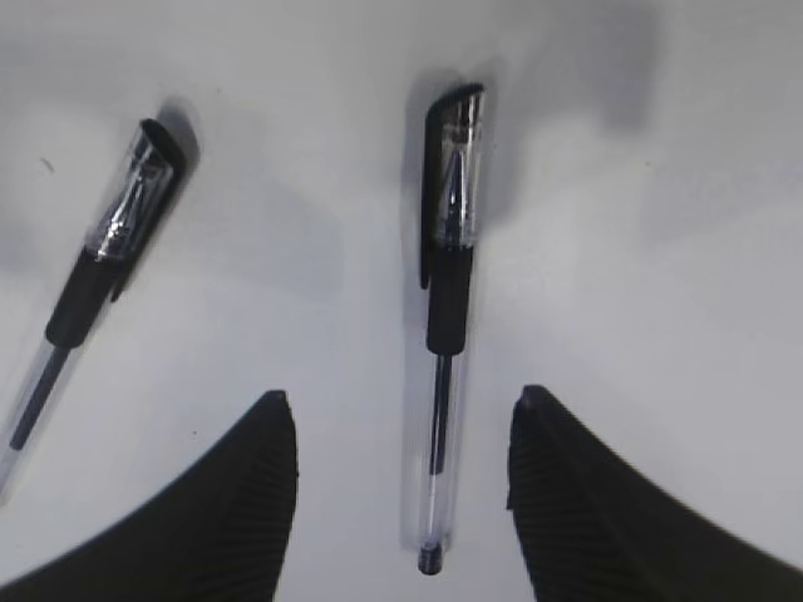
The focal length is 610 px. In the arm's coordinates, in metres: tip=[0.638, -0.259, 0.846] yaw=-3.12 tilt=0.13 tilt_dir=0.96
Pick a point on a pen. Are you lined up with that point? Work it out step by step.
Pen: at (456, 116)
Going straight down, the gripper lands at: (409, 280)
Gap right in the picture ≈ 0.010 m
Gap up in the picture ≈ 0.045 m
Picture right, in the arm's axes = (cos(yaw), sin(yaw)) = (cos(-3.12), sin(-3.12)) = (-1.000, -0.022)
Picture up, in the arm's axes = (-sin(yaw), cos(yaw)) = (0.022, -1.000)
Move = gap right × picture right + gap up × picture up = 0.010 × (-1.000, -0.022) + 0.045 × (0.022, -1.000) = (-0.009, -0.045) m
New position = tip + move = (0.638, -0.259) + (-0.009, -0.045) = (0.629, -0.304) m
Distance to move = √((-0.009)² + (-0.045)²) = 0.046 m
Lined up (within 0.02 m)? 0.046 ≥ 0.02, so no
